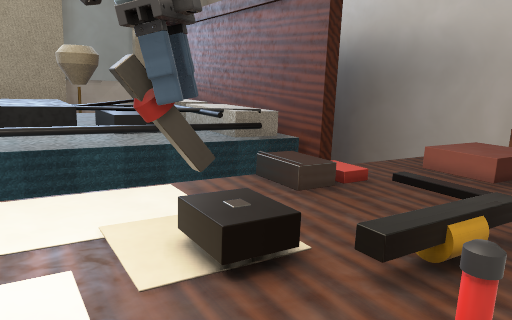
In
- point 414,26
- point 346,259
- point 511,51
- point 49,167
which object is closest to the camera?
point 346,259

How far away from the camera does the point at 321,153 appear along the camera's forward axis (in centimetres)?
214.7

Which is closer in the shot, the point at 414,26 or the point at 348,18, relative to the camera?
the point at 414,26

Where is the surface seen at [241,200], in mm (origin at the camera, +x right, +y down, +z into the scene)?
(-21, 58, 557)

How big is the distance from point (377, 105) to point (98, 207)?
7.281ft

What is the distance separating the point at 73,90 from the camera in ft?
14.725

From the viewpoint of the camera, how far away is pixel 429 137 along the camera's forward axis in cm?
230.2

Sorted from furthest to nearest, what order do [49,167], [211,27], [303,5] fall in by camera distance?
[211,27]
[303,5]
[49,167]

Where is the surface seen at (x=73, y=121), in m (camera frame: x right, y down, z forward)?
(-0.968, -0.204, 2.073)

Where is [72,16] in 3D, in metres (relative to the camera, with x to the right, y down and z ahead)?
(-2.033, -1.590, 4.332)

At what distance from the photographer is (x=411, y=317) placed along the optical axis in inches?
16.58

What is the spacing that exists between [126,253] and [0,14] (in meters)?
4.396

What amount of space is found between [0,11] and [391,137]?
12.828ft

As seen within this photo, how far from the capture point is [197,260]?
0.528 metres

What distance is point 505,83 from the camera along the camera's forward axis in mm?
1937

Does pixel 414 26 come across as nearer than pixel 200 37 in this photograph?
Yes

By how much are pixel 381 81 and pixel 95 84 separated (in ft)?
11.206

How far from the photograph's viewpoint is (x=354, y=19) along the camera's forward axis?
2717 mm

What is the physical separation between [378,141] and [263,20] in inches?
43.09

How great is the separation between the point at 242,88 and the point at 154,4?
2.413m

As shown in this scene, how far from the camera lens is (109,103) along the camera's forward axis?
2.701m

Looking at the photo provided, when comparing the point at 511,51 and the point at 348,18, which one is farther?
the point at 348,18

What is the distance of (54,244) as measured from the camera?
56.1 centimetres
